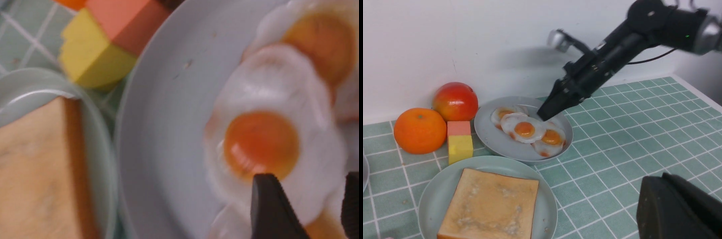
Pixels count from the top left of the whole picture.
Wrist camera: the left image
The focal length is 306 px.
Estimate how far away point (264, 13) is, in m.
0.182
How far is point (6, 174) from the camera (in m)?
0.232
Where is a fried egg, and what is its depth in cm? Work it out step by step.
Position in the image: (276, 139)
Endpoints: (204, 160), (334, 121)
Size in pixels = sqrt((334 - 204)**2 + (160 - 121)**2) = 136 px
Actual size ~ 7.0 cm
Depth = focal length * actual size / size in pixels = 306 * 7.0 / 136 = 15.8 cm
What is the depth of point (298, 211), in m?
0.145
